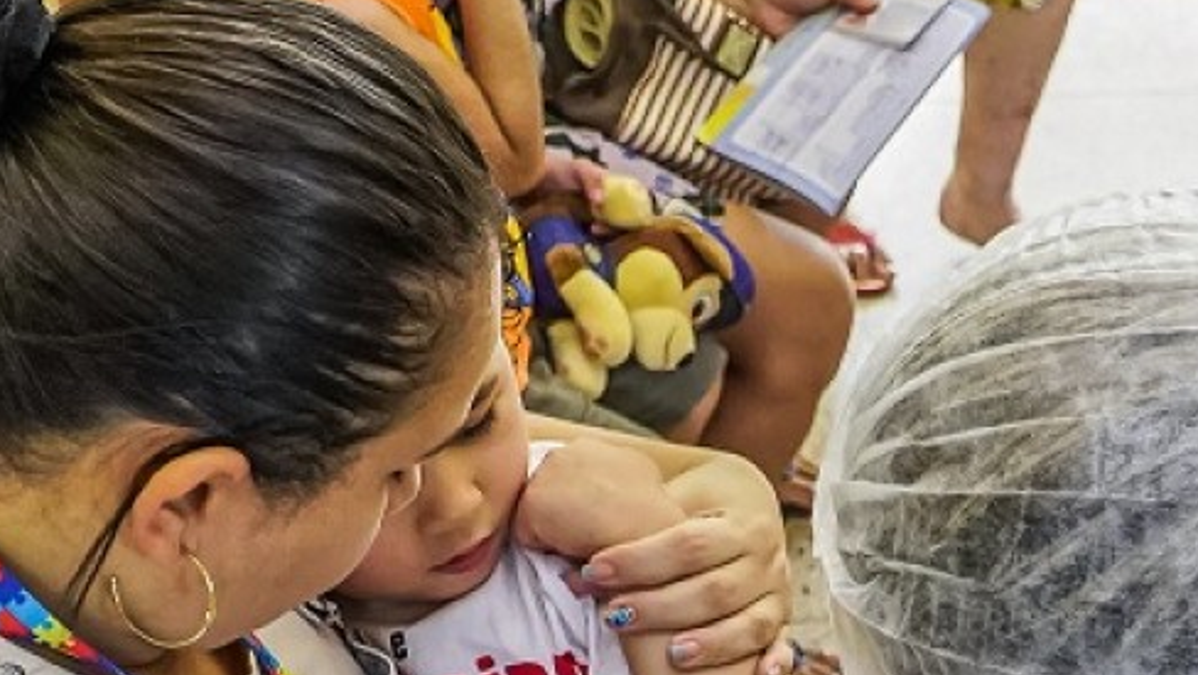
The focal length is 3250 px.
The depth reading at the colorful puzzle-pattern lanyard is 1.26 metres.
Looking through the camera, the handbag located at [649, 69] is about 2.34 metres away.
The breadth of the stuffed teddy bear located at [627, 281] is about 0.15 metres.
